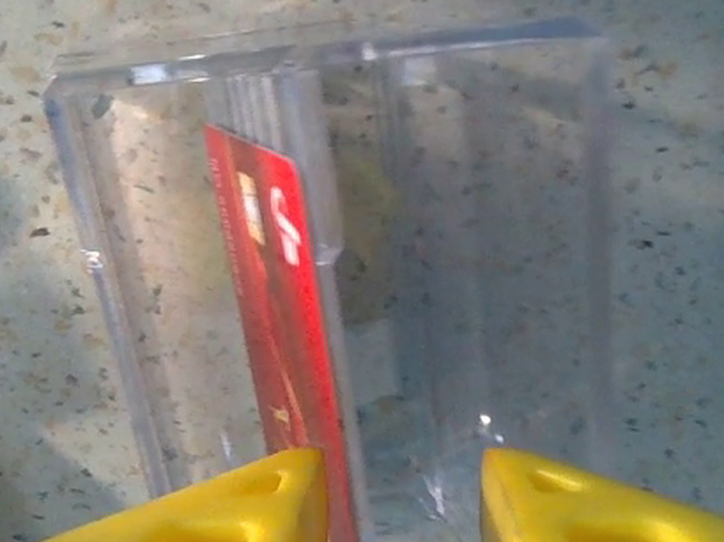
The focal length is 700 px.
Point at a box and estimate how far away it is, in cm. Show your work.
Pixel: (342, 222)
Endpoints: (111, 342), (608, 325)
Apparent size = sqrt((608 - 111)^2 + (342 - 325)^2) = 497 px
True size: about 10.8 cm
Depth = focal length * true size / apparent size = 700 * 10.8 / 497 = 15.2 cm
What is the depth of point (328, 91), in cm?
13.5
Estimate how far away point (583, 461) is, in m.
0.165
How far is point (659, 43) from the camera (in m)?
0.137
